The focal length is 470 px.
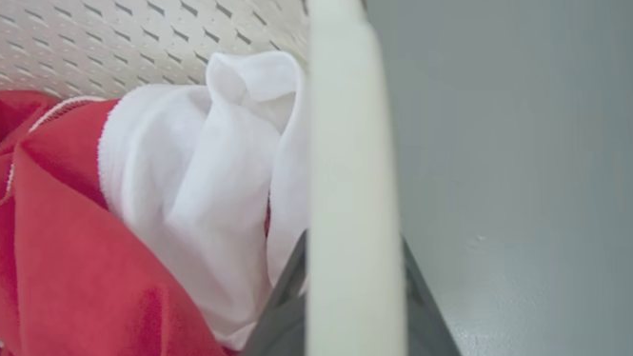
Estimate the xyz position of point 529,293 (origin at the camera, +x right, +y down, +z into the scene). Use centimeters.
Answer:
(9.0, 4.8, 18.7)

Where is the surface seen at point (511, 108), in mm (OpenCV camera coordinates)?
(86, -31, 201)

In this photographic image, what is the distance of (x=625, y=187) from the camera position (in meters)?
0.18

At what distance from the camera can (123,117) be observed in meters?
0.17

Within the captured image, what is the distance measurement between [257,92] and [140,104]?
0.132 feet

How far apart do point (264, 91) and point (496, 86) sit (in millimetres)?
106

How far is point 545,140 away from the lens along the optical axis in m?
0.19

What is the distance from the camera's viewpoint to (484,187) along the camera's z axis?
201 mm

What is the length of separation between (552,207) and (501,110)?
4.8cm

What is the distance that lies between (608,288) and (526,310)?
34 mm

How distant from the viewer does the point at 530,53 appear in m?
0.20

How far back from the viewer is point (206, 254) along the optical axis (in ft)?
0.50

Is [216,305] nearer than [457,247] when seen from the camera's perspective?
Yes

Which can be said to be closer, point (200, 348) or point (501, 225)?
point (200, 348)

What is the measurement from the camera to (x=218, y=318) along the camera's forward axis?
0.15m

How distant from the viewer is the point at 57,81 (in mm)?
211

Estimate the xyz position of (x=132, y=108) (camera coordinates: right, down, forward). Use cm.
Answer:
(-6.1, -2.3, 16.8)

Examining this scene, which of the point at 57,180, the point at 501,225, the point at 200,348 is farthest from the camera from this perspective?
the point at 501,225

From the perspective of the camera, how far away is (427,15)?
0.22 metres

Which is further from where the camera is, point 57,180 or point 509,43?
point 509,43

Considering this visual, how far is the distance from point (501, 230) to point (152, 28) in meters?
0.16

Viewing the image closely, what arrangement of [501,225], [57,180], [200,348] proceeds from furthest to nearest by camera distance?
[501,225], [57,180], [200,348]

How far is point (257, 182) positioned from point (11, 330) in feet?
0.31
